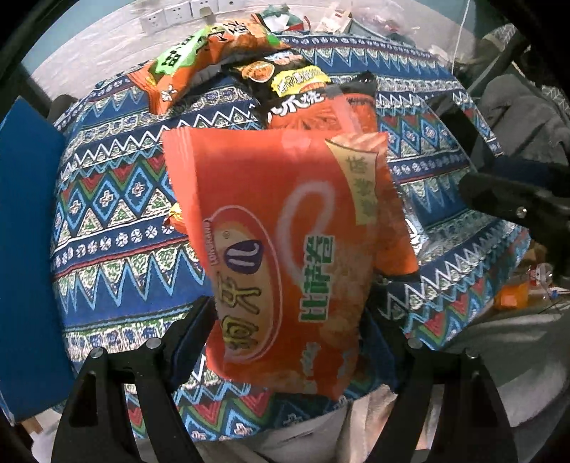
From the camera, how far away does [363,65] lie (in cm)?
20.6

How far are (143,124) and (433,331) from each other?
0.320 m

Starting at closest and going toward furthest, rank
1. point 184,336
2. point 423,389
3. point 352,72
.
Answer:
point 423,389 < point 184,336 < point 352,72

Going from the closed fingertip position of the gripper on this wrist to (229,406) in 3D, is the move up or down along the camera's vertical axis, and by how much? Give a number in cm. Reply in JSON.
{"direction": "down", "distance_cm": 8.0}

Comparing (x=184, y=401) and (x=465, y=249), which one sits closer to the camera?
(x=184, y=401)

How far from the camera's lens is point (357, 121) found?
0.318ft

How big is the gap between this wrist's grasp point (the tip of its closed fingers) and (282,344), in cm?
3.8

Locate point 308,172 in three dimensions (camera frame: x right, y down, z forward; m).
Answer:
(0.009, -0.026, 0.081)

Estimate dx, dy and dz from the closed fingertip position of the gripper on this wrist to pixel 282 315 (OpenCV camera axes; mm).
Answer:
(0, -3, -40)

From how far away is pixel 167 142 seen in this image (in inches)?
3.30

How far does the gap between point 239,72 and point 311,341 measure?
22.7 cm

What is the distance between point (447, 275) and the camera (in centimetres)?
15.3

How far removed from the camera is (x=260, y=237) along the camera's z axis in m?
0.084

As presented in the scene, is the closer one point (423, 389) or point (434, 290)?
point (423, 389)

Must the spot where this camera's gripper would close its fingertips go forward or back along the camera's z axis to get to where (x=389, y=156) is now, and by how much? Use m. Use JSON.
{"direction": "forward", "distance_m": 0.063}

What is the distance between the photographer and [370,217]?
8.3 cm

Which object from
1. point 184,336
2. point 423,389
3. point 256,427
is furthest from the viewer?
point 256,427

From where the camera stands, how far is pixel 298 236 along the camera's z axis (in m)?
0.084

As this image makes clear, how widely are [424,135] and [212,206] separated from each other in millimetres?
261

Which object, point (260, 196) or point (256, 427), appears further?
point (256, 427)

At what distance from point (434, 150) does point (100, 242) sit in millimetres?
357

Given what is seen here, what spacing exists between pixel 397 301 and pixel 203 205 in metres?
0.148

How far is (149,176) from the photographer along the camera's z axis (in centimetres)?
15.7

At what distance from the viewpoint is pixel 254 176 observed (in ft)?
0.269

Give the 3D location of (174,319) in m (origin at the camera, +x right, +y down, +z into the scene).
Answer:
(-0.079, 0.057, 0.138)

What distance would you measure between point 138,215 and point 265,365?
0.481ft

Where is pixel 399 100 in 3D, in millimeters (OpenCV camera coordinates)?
(151, -183, 212)
